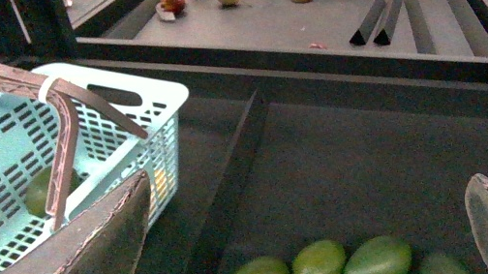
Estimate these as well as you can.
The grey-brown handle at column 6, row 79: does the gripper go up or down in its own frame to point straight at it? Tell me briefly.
You'd move down.

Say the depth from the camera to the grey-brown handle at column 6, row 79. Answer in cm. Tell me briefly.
37.4 cm from the camera.

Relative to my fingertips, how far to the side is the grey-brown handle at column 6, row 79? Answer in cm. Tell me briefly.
About 27.3 cm to the left.

